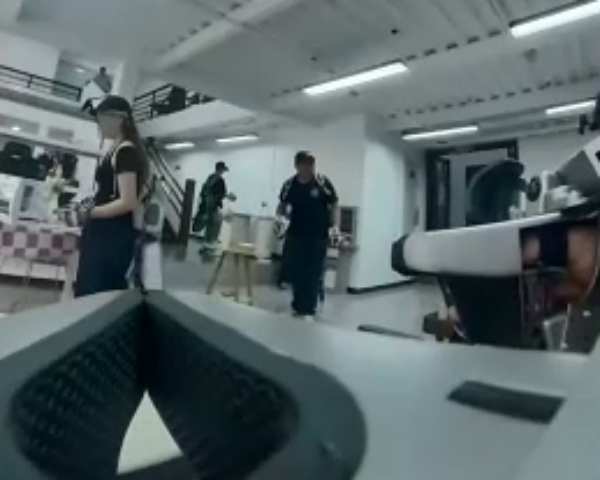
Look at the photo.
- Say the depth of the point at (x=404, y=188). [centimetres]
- 678.3 centimetres
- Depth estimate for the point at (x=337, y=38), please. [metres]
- 3.476 metres
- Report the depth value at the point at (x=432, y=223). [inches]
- 288.0 inches
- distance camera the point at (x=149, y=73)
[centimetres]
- 378.0 centimetres
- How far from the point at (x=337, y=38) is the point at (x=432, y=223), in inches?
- 185.6 inches
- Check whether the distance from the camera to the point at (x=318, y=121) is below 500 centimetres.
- no
